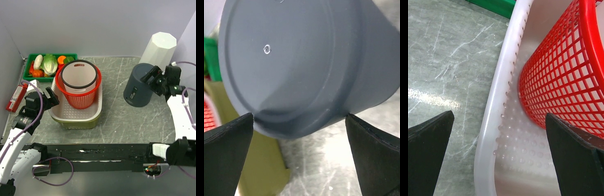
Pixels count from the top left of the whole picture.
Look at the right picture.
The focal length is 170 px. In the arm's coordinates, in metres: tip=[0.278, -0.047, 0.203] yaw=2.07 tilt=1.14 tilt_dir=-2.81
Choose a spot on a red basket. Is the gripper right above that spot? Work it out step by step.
Red basket: at (569, 78)
Where the gripper would land: (493, 117)
Gap right in the image ≈ 0.070 m
Gap up in the image ≈ 0.040 m
Image right, in the arm's axes = (cos(yaw), sin(yaw)) = (cos(2.07), sin(2.07)) = (-0.479, 0.878)
Image up, in the arm's axes = (-sin(yaw), cos(yaw)) = (-0.878, -0.479)
Move = gap right × image right + gap up × image up = 0.070 × (-0.479, 0.878) + 0.040 × (-0.878, -0.479) = (-0.069, 0.042) m
Goal = tip + move = (0.278, -0.047) + (-0.069, 0.042) = (0.209, -0.005) m
Length of the move = √((-0.069)² + 0.042²) = 0.081 m
Lined up (within 0.02 m)? 0.081 ≥ 0.02, so no
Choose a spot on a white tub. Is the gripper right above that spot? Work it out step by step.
White tub: at (497, 103)
Where the gripper would land: (493, 117)
Gap right in the image ≈ 0.003 m
Gap up in the image ≈ 0.014 m
Image right, in the arm's axes = (cos(yaw), sin(yaw)) = (cos(2.07), sin(2.07)) = (-0.479, 0.878)
Image up, in the arm's axes = (-sin(yaw), cos(yaw)) = (-0.878, -0.479)
Move = gap right × image right + gap up × image up = 0.003 × (-0.479, 0.878) + 0.014 × (-0.878, -0.479) = (-0.014, -0.004) m
Goal = tip + move = (0.278, -0.047) + (-0.014, -0.004) = (0.264, -0.051) m
Length of the move = √((-0.014)² + (-0.004)²) = 0.015 m
Lined up (within 0.02 m)? 0.015 < 0.02, so yes
